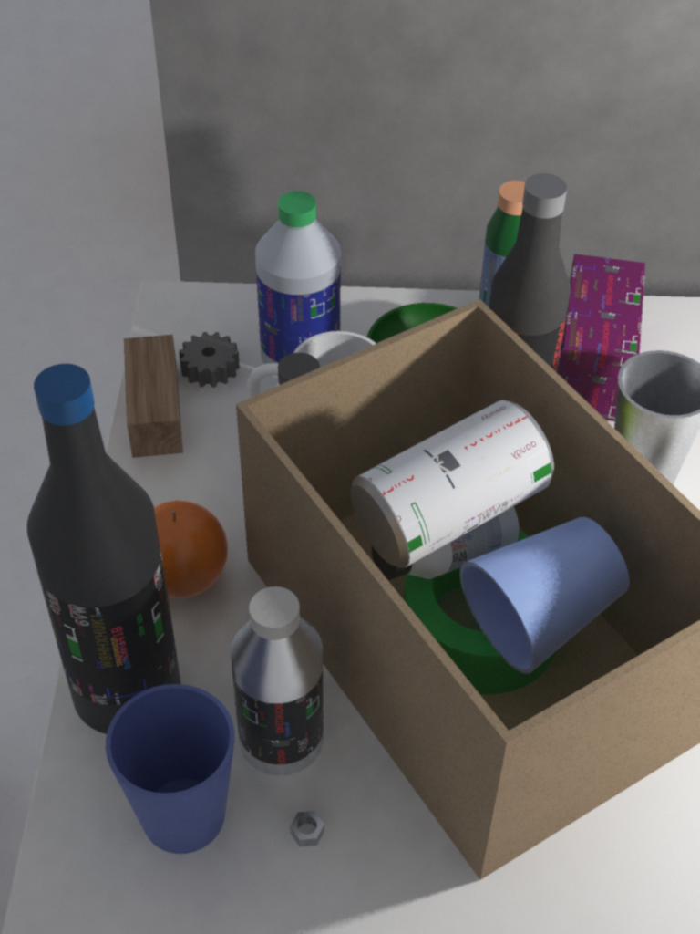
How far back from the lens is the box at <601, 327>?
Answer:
Looking through the camera, the box at <601, 327> is about 1077mm away.
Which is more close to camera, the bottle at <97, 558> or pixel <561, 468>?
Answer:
Depth-wise, of the bottle at <97, 558> and pixel <561, 468>, the nearer is the bottle at <97, 558>.
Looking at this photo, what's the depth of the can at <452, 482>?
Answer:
The can at <452, 482> is at a depth of 838mm.
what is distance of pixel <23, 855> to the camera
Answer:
The camera sees pixel <23, 855> at a depth of 850mm.
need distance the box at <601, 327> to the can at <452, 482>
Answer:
Straight-line distance, the box at <601, 327> to the can at <452, 482>: 302mm.
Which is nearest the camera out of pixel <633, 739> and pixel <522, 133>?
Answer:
Between pixel <633, 739> and pixel <522, 133>, the one closer to the camera is pixel <633, 739>.
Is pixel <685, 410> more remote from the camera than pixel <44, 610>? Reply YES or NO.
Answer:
NO
